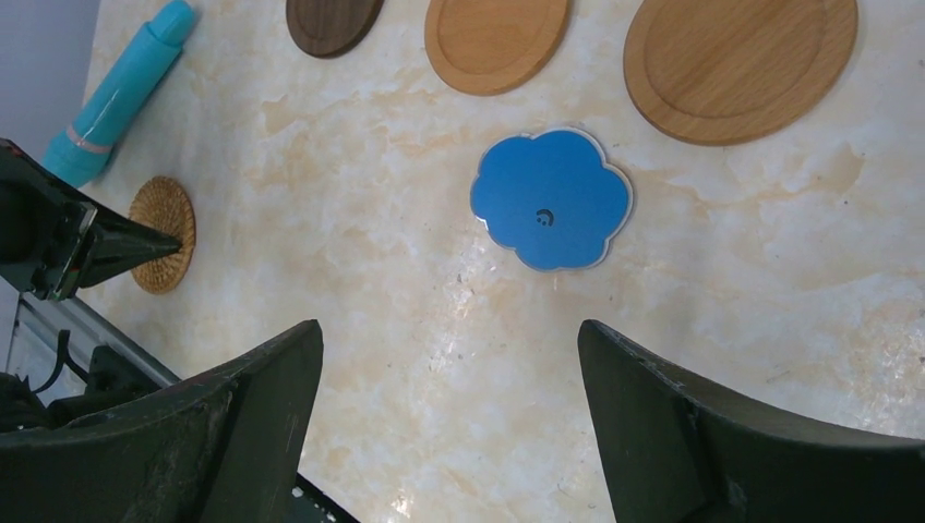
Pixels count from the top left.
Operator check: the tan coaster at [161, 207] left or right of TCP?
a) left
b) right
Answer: a
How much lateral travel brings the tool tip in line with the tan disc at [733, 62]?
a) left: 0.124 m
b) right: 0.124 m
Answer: b
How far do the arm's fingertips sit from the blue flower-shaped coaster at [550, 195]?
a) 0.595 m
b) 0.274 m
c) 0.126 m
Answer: c
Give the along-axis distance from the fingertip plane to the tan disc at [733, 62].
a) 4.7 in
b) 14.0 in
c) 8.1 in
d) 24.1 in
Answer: a
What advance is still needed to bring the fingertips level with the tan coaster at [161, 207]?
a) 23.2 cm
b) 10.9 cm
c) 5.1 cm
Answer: a
